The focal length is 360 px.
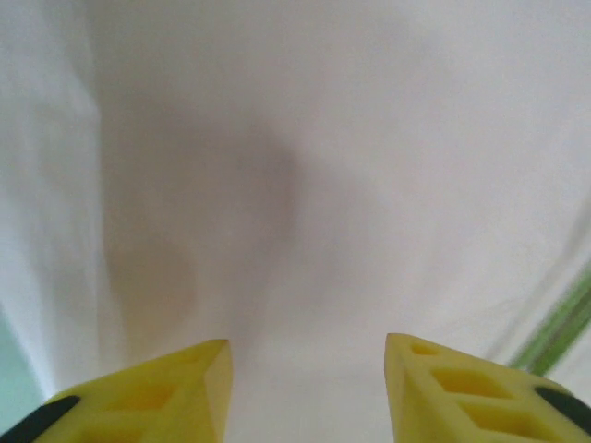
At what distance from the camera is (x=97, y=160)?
0.292ft

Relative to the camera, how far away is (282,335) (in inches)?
5.55

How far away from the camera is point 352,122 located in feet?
0.369

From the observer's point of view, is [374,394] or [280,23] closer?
[280,23]

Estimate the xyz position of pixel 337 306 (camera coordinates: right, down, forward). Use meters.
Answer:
(0.016, 0.034, 0.146)

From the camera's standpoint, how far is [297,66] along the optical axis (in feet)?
0.324

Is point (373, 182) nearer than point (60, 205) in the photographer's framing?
No

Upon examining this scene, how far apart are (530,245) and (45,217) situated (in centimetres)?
20.6

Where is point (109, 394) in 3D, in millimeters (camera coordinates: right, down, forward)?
(-35, 32, 67)

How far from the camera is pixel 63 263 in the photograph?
0.097 metres

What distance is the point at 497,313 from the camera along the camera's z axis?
0.657ft

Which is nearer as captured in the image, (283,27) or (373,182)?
(283,27)

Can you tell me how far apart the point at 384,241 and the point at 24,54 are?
0.395ft

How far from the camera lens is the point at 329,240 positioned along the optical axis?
0.129 m

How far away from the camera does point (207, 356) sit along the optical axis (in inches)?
3.15

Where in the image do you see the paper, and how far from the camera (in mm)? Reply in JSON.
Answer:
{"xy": [323, 184], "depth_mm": 118}

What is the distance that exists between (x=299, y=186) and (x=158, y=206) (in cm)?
4.3

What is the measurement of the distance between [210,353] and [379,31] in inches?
3.85
